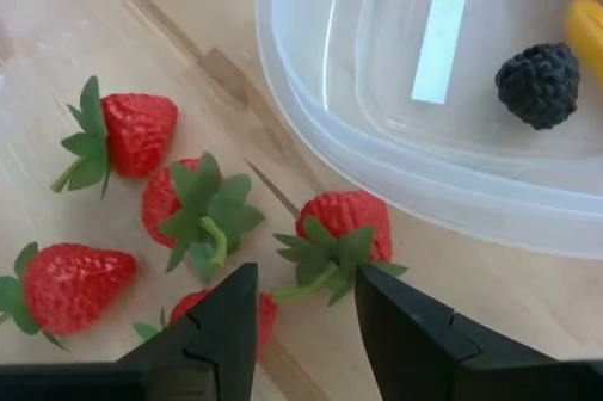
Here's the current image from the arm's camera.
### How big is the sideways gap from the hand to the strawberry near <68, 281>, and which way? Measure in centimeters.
8.0 cm left

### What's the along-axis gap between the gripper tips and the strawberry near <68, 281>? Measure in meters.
0.014 m

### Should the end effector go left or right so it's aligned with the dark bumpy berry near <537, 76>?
Right

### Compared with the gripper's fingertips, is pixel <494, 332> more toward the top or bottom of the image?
Bottom

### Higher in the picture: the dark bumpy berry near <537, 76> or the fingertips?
The dark bumpy berry near <537, 76>

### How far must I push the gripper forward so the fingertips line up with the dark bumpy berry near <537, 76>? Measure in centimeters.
3.6 cm

